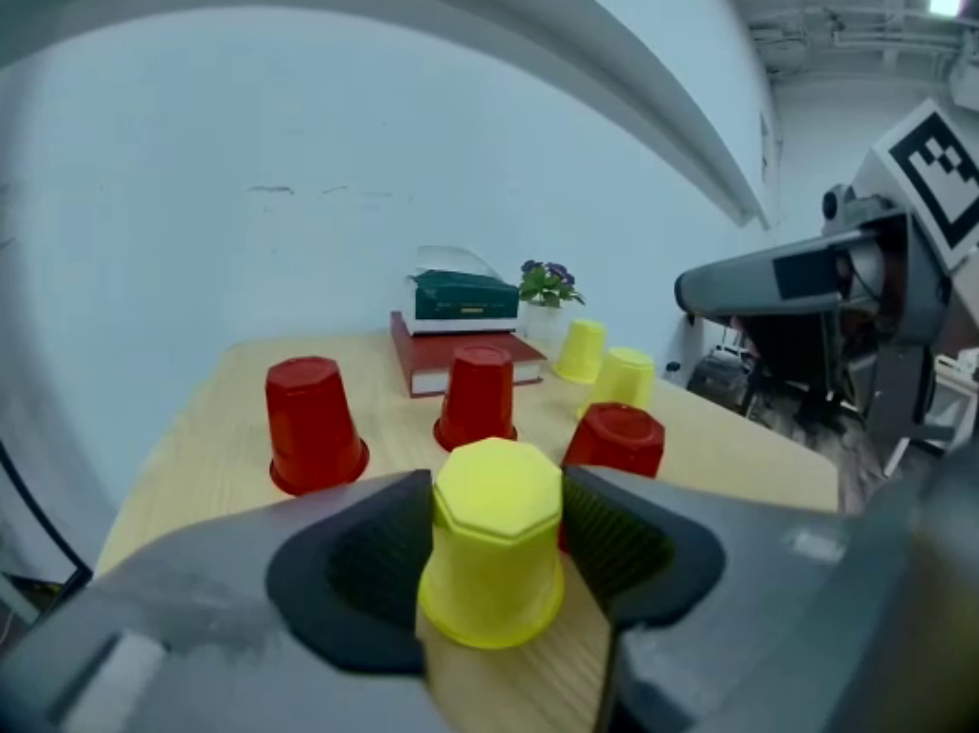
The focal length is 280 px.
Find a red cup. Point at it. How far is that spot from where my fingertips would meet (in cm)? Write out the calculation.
Where the fingertips would meet: at (508, 456), depth: about 11.0 cm
Red cup: at (475, 408), depth: about 20.3 cm
Ahead = object depth - fingertip depth = 20.3 - 11.0 = 9.3 cm
Right of the fingertips: about -1.8 cm
Down from the fingertips: about 0.7 cm
Straight-line distance = sqrt(ahead^2 + right^2 + down^2) = sqrt(9.3^2 + (-1.8)^2 + 0.7^2) = 9.5 cm
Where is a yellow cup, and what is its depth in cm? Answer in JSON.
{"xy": [492, 582], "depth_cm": 7.7}
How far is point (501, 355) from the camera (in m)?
0.219
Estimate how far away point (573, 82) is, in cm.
56.2
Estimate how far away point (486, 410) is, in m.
0.203
